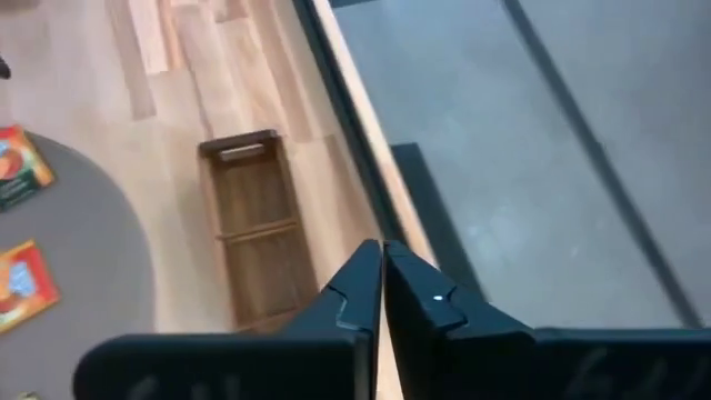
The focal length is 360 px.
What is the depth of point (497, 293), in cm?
125.5
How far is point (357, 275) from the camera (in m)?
0.080
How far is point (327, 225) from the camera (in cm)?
37.3
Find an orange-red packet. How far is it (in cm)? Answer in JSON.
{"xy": [26, 172], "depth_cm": 34.5}
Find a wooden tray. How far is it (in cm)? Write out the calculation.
Pixel: (258, 227)
Opposite edges: (216, 242), (301, 221)
Size in pixels = sqrt((301 - 216)^2 + (242 - 221)^2) = 88 px
Physical size: about 7.5 cm
Depth = focal length * physical size / size in pixels = 360 * 7.5 / 88 = 30.7 cm
